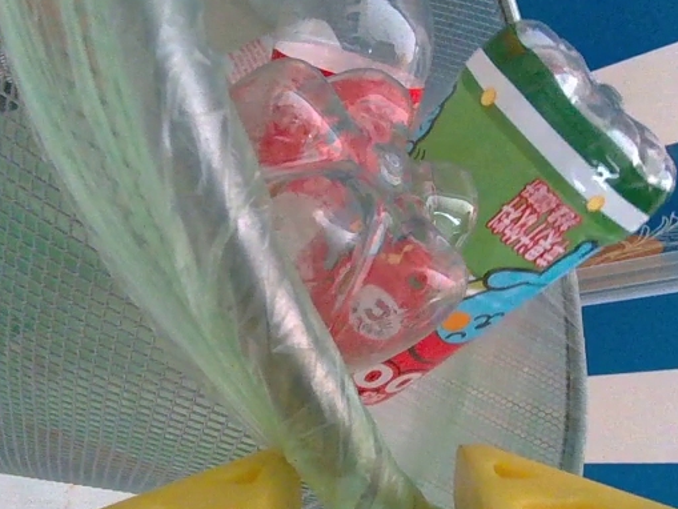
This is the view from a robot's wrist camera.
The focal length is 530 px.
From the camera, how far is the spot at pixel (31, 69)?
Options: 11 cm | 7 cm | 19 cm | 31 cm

7 cm

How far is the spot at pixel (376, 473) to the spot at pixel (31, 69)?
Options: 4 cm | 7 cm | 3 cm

7 cm

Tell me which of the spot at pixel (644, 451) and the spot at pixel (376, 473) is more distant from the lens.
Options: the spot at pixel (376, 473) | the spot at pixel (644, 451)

the spot at pixel (644, 451)

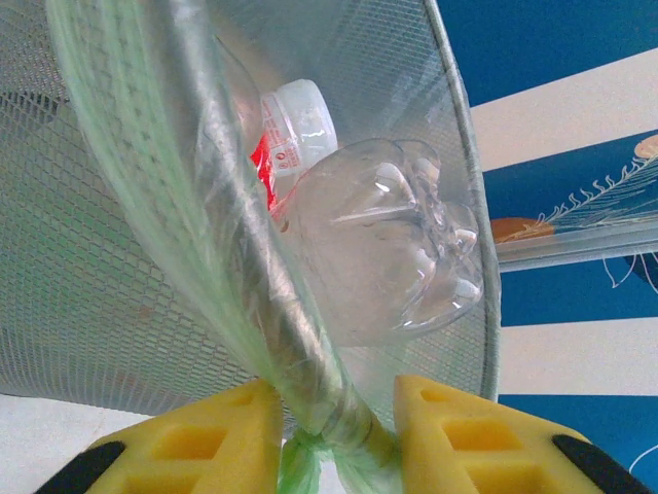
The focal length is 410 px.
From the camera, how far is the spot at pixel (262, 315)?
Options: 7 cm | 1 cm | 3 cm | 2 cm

7 cm

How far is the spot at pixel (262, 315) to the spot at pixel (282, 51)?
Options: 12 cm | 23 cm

23 cm

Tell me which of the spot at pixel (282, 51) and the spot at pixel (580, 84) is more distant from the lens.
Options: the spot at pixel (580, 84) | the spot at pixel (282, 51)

the spot at pixel (580, 84)

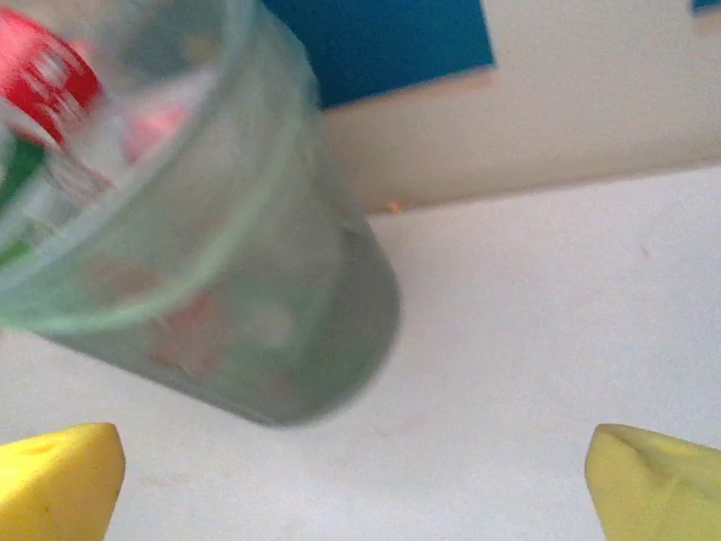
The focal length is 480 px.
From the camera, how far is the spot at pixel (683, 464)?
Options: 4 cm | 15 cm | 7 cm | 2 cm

7 cm

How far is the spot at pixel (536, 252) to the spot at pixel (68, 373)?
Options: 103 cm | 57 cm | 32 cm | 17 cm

57 cm

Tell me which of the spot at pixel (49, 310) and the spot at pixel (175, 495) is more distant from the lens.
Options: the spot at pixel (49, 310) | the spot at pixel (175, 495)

the spot at pixel (175, 495)

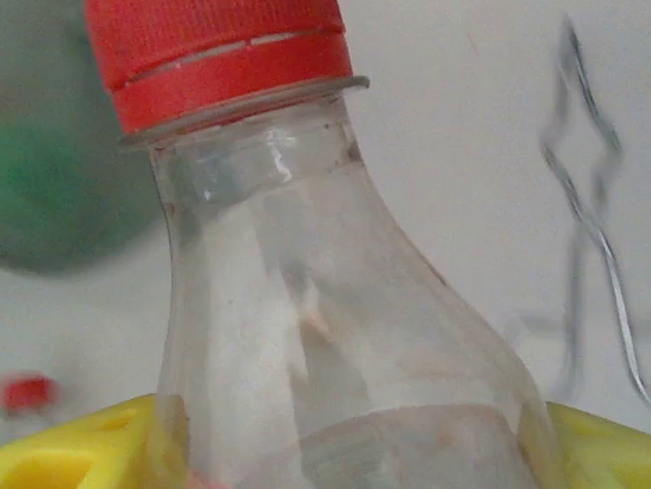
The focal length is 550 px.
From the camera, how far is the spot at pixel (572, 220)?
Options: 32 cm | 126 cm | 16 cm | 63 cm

32 cm

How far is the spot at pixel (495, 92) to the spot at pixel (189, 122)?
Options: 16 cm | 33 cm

33 cm

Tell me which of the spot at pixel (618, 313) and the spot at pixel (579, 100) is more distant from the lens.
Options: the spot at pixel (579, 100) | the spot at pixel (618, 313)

the spot at pixel (579, 100)

